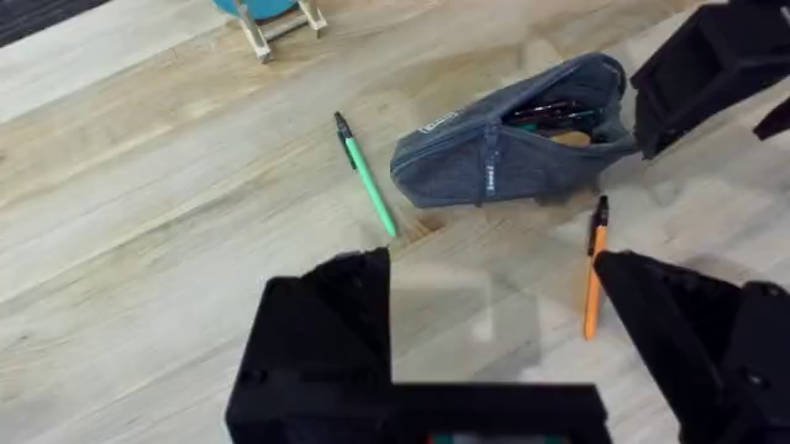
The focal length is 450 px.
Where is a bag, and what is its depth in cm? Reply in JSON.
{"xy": [475, 160], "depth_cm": 40.8}
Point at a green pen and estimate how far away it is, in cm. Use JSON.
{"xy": [343, 131], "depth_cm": 47.0}
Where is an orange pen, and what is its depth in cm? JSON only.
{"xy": [599, 222], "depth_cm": 45.3}
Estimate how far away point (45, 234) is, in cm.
45.5
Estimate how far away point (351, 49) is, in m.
0.501
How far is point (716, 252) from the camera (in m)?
0.456
